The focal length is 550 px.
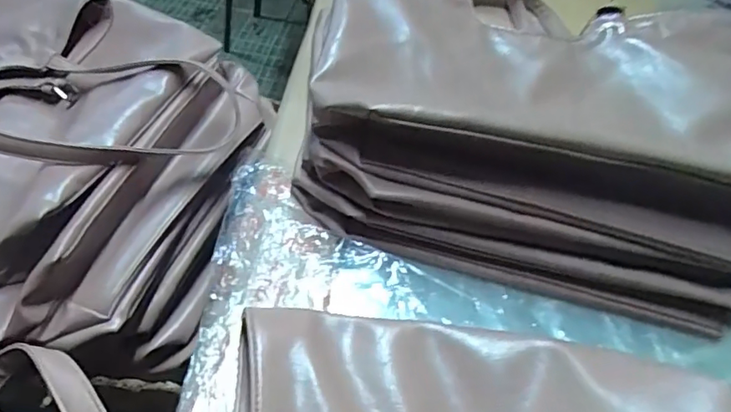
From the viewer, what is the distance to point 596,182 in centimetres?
42.6

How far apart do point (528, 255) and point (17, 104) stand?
1.764 ft

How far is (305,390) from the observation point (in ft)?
1.051

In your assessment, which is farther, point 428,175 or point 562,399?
point 428,175

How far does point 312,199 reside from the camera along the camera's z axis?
0.455 meters

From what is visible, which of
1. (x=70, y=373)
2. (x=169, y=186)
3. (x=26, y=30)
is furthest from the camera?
(x=26, y=30)

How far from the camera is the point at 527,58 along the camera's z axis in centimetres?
54.3

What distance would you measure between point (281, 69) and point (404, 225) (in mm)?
1813

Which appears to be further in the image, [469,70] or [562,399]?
[469,70]

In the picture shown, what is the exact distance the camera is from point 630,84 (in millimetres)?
534

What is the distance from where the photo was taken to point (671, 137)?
0.502m

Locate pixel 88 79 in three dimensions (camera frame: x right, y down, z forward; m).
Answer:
(-0.305, -0.138, 0.555)

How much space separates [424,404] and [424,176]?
155 millimetres

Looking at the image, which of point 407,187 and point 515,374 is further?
point 407,187

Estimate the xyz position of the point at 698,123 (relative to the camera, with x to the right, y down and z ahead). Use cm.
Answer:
(27.9, -7.3, 50.9)

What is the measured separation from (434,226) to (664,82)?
0.926ft

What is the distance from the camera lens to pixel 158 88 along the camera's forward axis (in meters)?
0.514

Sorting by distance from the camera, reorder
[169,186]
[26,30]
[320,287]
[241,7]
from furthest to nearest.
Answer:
[241,7], [26,30], [169,186], [320,287]

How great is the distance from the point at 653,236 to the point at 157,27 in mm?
560

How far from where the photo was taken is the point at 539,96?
1.689 feet

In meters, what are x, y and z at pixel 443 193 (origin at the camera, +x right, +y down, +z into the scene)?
(0.054, -0.010, 0.411)

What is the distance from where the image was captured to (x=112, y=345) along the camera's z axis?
1.588 ft

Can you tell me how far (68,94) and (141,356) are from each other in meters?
0.297
